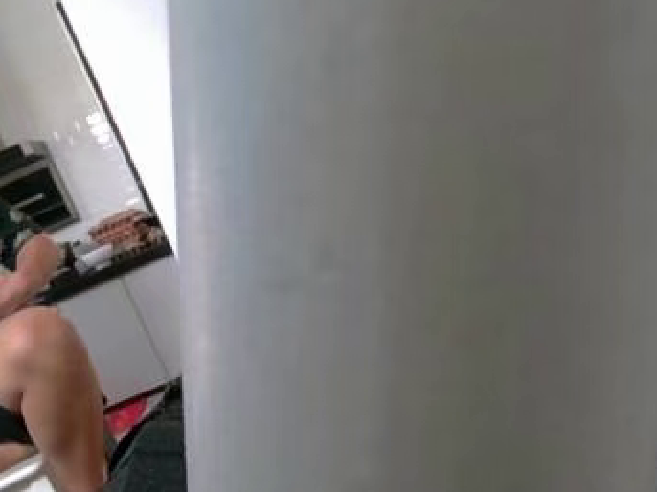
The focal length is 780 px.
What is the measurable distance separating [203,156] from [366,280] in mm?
15

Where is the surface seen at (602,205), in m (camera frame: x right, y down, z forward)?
(0.019, -0.003, 0.055)

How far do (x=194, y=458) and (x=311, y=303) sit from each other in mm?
16

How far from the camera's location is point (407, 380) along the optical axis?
0.174 ft

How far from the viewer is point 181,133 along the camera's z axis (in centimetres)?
5.9

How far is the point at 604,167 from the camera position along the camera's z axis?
54 mm

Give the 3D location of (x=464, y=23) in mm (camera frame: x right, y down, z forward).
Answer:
(9, -14, 51)

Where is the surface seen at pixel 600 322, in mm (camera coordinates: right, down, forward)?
(19, 5, 55)

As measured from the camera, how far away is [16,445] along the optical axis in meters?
1.301

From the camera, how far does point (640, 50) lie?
2.12 inches

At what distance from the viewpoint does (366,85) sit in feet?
0.169

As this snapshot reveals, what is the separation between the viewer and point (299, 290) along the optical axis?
2.12 inches

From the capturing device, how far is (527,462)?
5.4cm

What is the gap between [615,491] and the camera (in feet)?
0.182

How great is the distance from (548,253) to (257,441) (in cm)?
2.4

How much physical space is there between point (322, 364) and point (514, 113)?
0.83 inches
